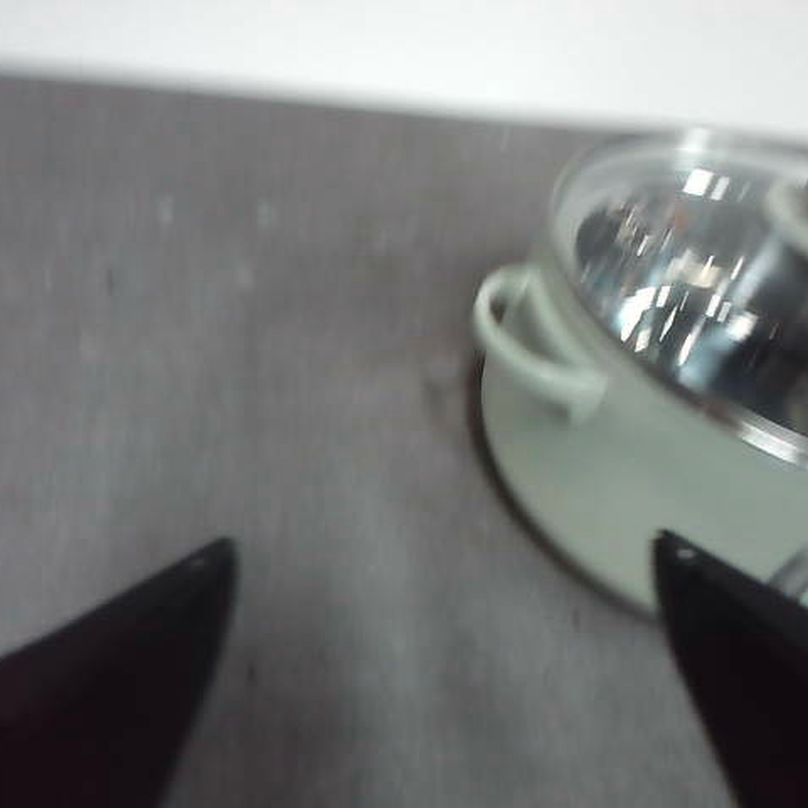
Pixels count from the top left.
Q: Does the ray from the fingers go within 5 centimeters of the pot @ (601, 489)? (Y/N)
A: N
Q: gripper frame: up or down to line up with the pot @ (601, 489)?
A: down
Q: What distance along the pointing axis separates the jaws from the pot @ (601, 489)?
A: 16.7 centimeters
